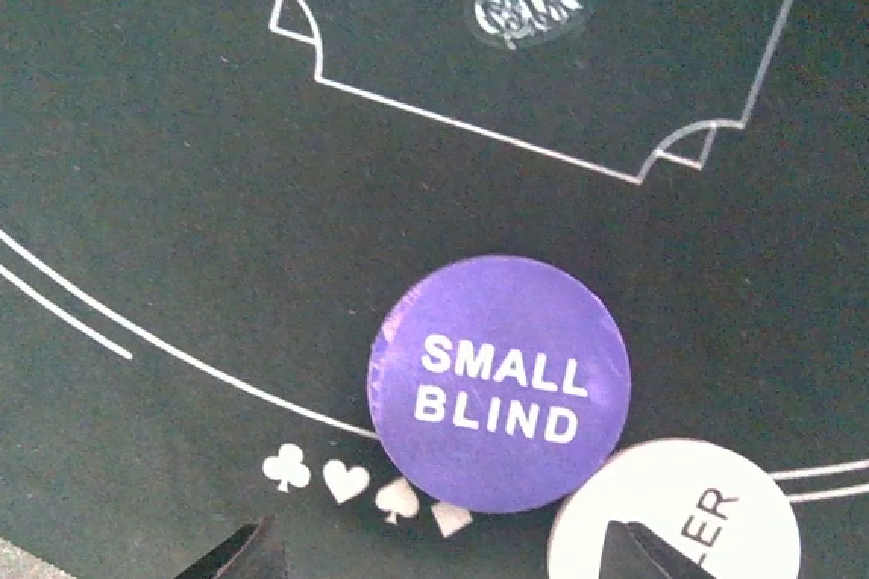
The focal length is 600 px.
(1) If the white button at (690,535) slid straight toward the gripper, which way would it move across this image, right or left?
Solution: Left
(2) If the white button at (690,535) were slid straight up to the top edge of the photo, would it still be in the right half?
Solution: Yes
